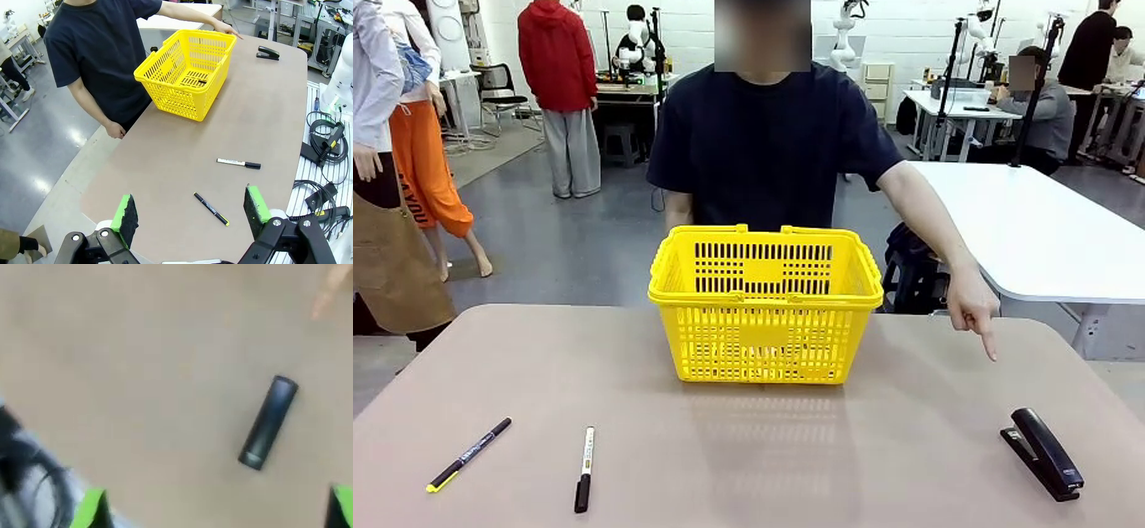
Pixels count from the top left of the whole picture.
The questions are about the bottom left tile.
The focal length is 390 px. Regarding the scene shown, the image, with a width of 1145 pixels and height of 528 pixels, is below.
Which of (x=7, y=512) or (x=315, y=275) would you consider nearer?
(x=315, y=275)

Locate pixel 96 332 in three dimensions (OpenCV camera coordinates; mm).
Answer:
(-115, -89, 552)

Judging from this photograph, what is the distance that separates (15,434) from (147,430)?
33.4 cm

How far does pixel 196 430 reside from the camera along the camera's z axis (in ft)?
1.660

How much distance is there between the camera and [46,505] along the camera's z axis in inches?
27.58

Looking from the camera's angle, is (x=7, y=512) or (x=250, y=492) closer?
(x=250, y=492)

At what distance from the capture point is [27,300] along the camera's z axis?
0.586 m

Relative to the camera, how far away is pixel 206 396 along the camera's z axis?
1.665 ft

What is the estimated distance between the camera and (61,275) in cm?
57.7

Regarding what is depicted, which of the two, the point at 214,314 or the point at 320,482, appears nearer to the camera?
the point at 320,482

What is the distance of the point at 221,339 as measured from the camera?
511 mm

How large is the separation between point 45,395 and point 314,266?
42.2 cm

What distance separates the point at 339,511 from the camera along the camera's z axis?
4.59 inches

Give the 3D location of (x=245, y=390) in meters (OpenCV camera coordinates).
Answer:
(0.087, -0.007, 0.497)

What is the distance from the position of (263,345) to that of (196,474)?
7.33 inches

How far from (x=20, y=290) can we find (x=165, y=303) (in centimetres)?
24.9

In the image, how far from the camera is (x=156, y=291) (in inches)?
21.19

